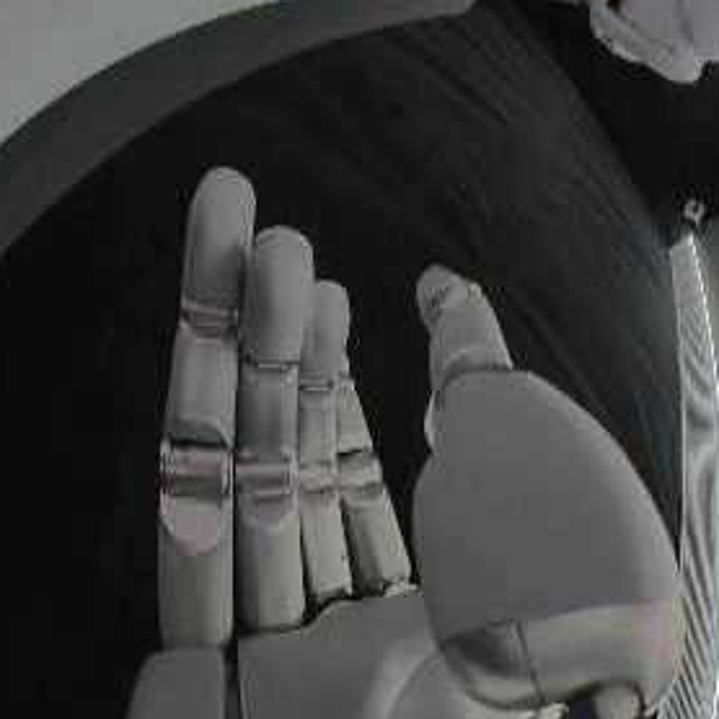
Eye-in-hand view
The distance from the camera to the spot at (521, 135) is 49.7 in.
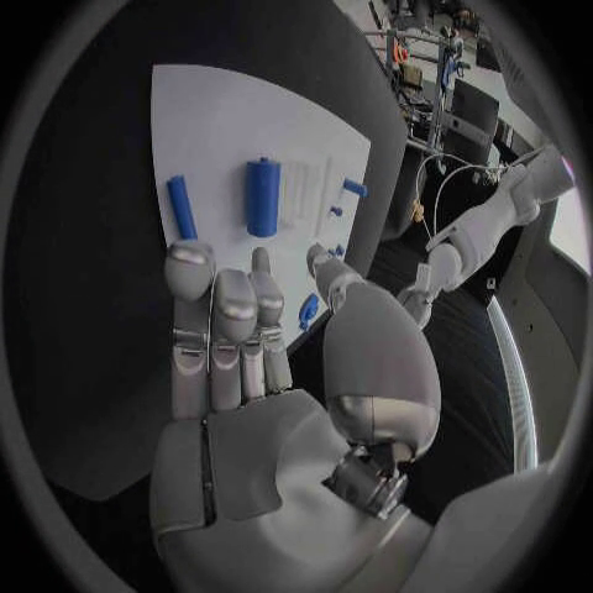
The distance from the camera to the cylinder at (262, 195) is 5.5 in.
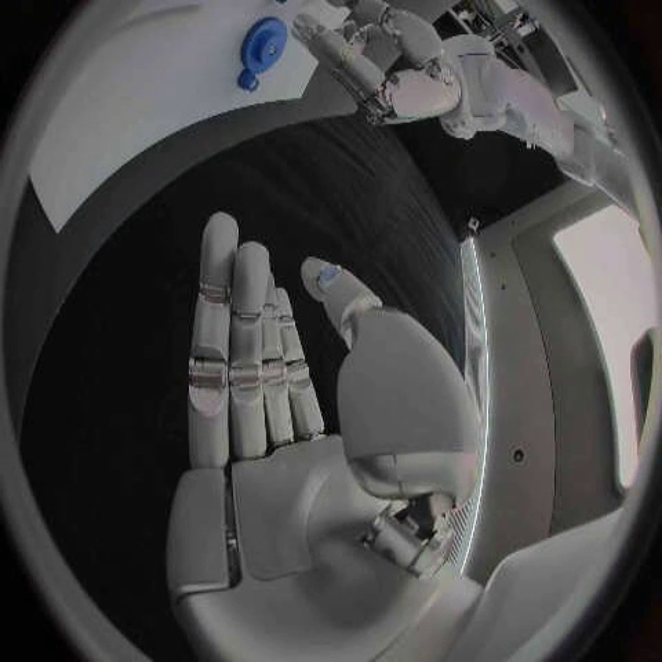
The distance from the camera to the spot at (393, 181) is 54.9 in.
